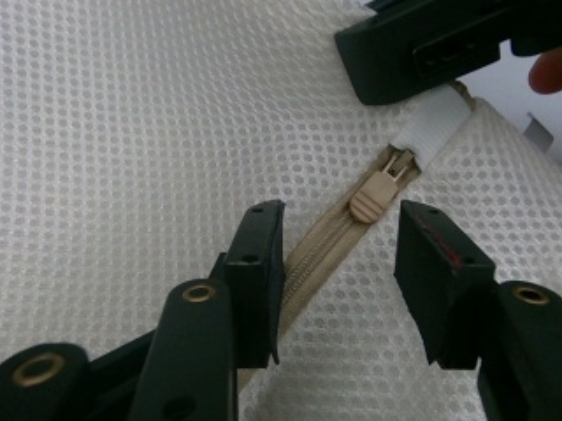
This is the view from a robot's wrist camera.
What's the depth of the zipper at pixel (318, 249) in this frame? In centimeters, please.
About 11.8 centimeters.
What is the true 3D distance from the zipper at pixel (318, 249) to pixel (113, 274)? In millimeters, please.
About 68 millimeters.
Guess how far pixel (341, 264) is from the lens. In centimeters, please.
About 11.4 centimeters.
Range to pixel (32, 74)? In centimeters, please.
About 14.5 centimeters.
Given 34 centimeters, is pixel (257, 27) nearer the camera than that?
Yes.
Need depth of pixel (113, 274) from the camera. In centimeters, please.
About 12.7 centimeters.
